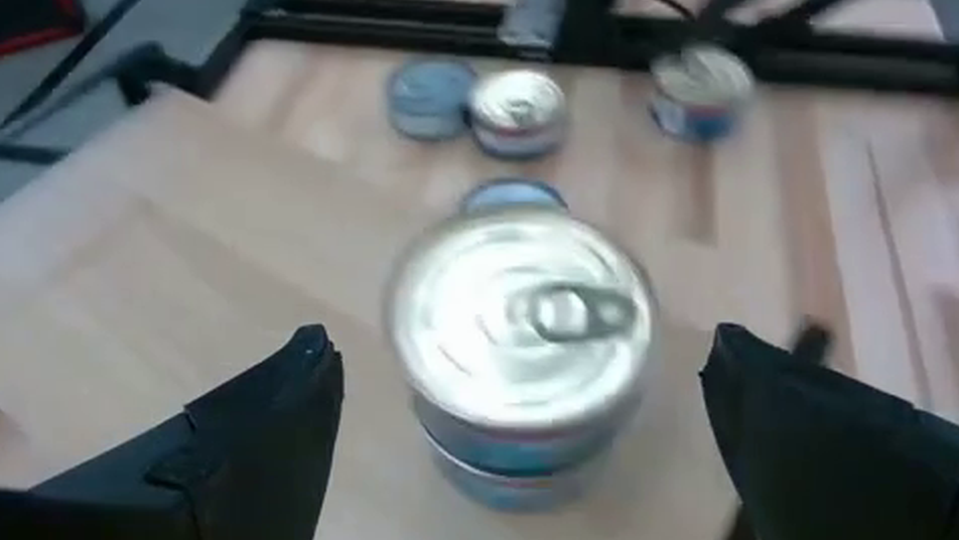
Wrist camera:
Query: The gold-lidded can seen at column 516, row 99 — how wide is it in reality?
Result: approx. 0.084 m
